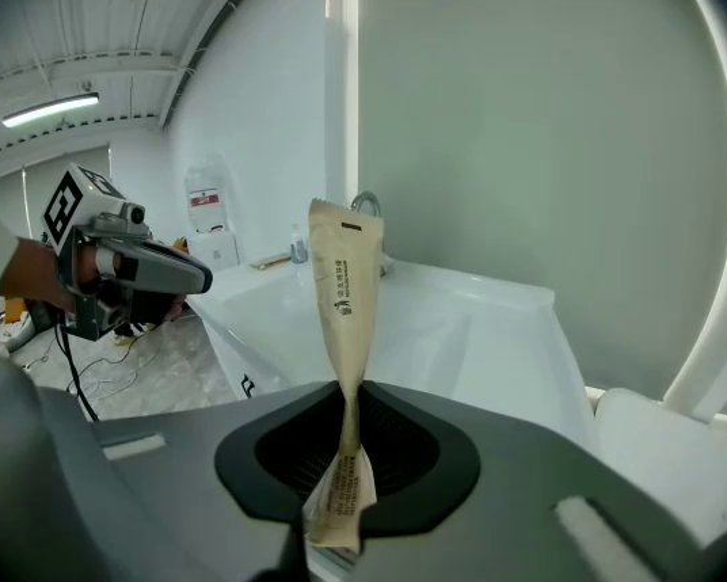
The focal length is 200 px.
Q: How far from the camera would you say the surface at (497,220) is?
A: approximately 56.2 cm
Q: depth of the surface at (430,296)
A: approximately 54.9 cm
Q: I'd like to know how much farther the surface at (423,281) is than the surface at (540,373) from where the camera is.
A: approximately 32.6 cm
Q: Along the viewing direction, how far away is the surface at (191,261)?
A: approximately 15.2 cm
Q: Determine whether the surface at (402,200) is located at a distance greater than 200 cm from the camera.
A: no
